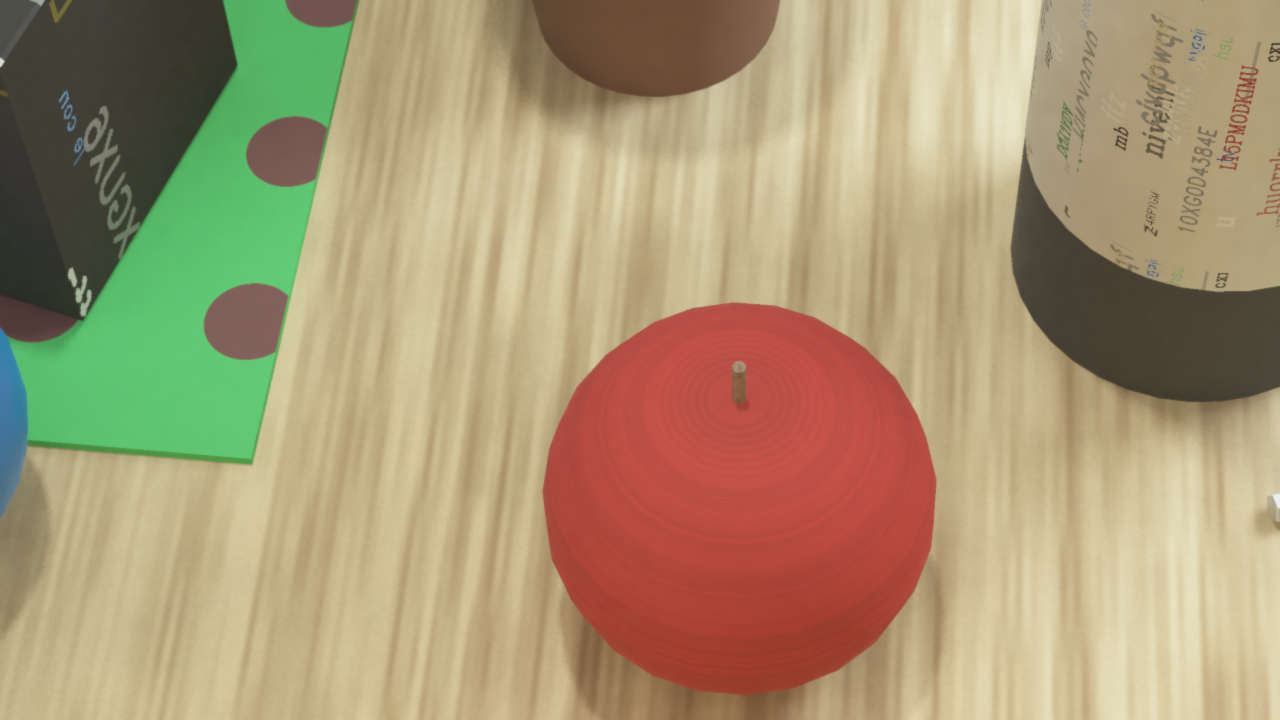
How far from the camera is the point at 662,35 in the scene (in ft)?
2.062

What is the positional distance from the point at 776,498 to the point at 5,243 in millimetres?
188

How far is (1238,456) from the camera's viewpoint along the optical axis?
591 mm

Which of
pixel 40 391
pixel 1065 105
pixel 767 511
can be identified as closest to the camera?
pixel 767 511

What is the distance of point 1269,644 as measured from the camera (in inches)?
22.30

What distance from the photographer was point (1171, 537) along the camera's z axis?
1.906 ft

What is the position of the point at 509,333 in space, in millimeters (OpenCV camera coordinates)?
(-28, -6, 615)

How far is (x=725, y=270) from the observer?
622 millimetres

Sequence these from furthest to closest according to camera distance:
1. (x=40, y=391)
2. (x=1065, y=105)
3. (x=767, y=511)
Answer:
(x=40, y=391), (x=1065, y=105), (x=767, y=511)

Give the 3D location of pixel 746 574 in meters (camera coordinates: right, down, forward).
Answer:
(0.019, 0.039, 0.513)

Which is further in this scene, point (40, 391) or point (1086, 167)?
point (40, 391)

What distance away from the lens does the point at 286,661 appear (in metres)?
0.571

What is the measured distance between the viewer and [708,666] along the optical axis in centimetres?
52.7

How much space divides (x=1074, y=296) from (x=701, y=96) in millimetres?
108

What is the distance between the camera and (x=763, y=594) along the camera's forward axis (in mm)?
515

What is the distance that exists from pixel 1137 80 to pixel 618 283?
14.0 centimetres

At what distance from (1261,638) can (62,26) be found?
26.8 centimetres

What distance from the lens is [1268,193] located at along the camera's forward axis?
54.0 centimetres

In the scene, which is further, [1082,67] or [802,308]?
[802,308]

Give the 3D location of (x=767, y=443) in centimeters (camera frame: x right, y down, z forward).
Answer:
(2.3, 1.5, 51.6)

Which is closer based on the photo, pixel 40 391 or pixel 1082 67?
pixel 1082 67

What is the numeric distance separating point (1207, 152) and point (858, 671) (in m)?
0.123

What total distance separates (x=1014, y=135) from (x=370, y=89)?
0.147 metres
